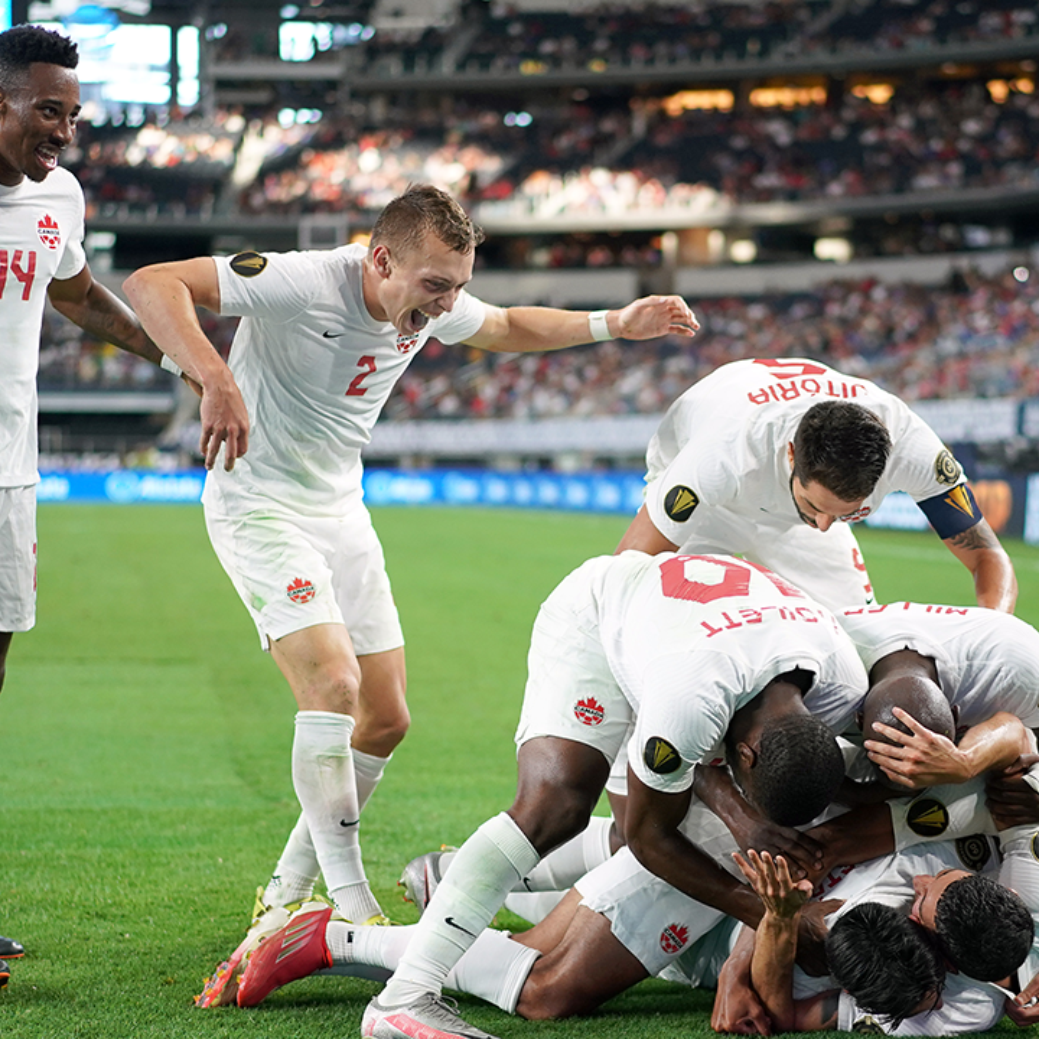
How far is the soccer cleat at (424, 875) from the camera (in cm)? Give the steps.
Edges: (455, 847), (419, 914)
Real span ≈ 25.8 cm
Apparent span = √((455 - 419)² + (914 - 847)²) = 76 px
Focal length ≈ 1560 px
Depth = focal length × real span / apparent span = 1560 × 25.8 / 76 = 529.6 cm
